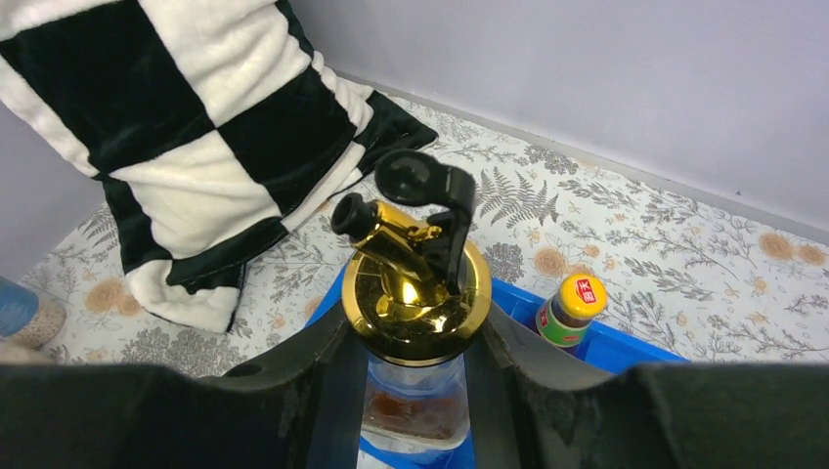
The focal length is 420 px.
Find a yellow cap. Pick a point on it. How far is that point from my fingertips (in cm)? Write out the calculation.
Where the fingertips would meet: pixel (416, 291), depth ≈ 14.9 cm
Yellow cap: pixel (583, 293), depth ≈ 30.0 cm
Ahead = object depth - fingertip depth = 30.0 - 14.9 = 15.1 cm
Right of the fingertips ≈ 11.8 cm
Down from the fingertips ≈ 2.0 cm
Distance = sqrt(ahead^2 + right^2 + down^2) = sqrt(15.1^2 + 11.8^2 + 2.0^2) = 19.3 cm
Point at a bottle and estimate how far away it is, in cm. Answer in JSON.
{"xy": [565, 315], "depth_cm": 31.3}
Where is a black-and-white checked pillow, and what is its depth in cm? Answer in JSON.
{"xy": [182, 95], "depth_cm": 43.1}
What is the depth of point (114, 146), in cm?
44.6
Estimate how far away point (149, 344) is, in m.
0.493
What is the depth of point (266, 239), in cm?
52.8
